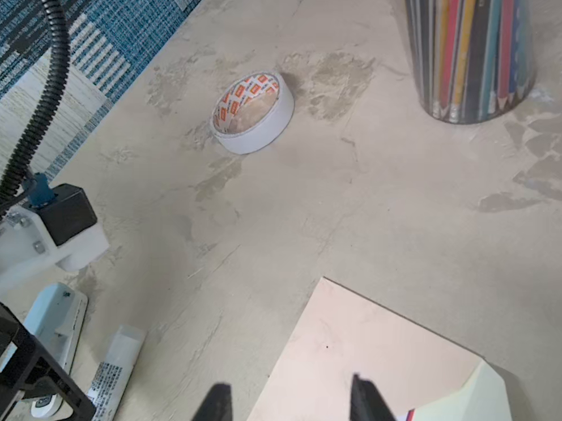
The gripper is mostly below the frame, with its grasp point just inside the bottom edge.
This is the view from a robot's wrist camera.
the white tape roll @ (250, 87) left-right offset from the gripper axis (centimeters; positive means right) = -4
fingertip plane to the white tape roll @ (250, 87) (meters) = 0.37
